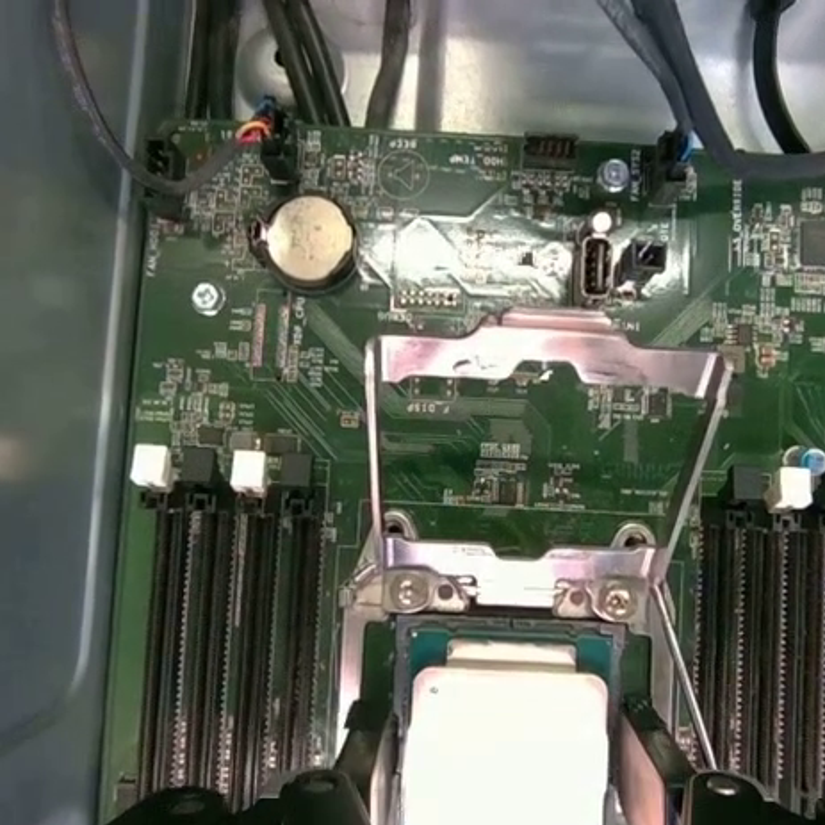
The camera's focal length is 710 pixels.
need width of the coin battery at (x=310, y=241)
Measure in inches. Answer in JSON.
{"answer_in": 0.9}

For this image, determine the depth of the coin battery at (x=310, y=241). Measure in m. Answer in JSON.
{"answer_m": 0.161}

